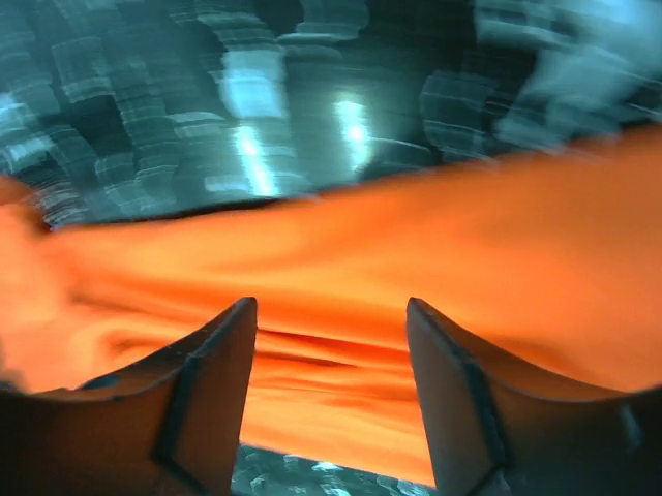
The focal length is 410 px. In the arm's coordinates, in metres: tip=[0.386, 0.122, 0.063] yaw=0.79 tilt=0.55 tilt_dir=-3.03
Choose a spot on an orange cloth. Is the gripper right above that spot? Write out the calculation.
Orange cloth: pixel (536, 250)
Where the gripper would land: (378, 243)
Gap right in the picture ≈ 0.066 m
Gap up in the picture ≈ 0.012 m
Picture right, in the arm's axes = (cos(yaw), sin(yaw)) = (cos(0.79), sin(0.79)) = (0.704, 0.710)
Picture up, in the arm's axes = (-sin(yaw), cos(yaw)) = (-0.710, 0.704)
Move = gap right * picture right + gap up * picture up = 0.066 * (0.704, 0.710) + 0.012 * (-0.710, 0.704) = (0.038, 0.055) m
Target = tip + move = (0.386, 0.122) + (0.038, 0.055) = (0.424, 0.177) m
Distance to move = sqrt(0.038^2 + 0.055^2) = 0.067 m
Lined up (within 0.02 m)? 0.067 >= 0.02, so no
